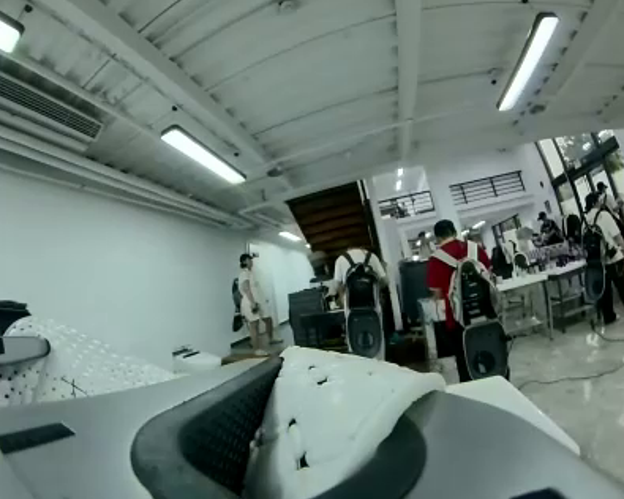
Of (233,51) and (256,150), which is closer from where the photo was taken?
(233,51)

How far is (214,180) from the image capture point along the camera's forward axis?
304.9cm

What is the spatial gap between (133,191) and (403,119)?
293.1 cm

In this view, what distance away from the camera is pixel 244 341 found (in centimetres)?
398.6

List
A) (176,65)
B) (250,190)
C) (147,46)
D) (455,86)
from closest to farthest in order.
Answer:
(147,46), (176,65), (455,86), (250,190)

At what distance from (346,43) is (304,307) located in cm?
302.9

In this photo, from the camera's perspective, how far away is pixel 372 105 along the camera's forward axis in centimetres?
214.1

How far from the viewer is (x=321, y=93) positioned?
75.20 inches

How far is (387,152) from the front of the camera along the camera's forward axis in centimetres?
310.8

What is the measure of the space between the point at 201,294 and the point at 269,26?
328.2 centimetres

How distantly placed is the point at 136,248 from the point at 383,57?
314.9 centimetres

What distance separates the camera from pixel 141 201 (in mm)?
2403

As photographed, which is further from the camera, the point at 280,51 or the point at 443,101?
the point at 443,101

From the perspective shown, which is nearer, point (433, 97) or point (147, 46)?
point (147, 46)

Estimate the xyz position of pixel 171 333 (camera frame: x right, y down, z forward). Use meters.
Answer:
(-1.735, 1.075, 2.640)

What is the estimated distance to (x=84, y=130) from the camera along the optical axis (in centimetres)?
128.1

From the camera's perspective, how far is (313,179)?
3477 millimetres

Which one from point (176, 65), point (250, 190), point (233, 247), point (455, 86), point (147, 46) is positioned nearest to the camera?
point (147, 46)

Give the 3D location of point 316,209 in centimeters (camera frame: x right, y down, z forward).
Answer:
(8.3, -68.1, 402.3)

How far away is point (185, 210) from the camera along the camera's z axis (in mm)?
3019

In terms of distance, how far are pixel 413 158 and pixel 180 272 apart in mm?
3513

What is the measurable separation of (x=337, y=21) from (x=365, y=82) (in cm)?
69.2

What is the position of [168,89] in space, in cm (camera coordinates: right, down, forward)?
(-97.5, -109.7, 128.1)
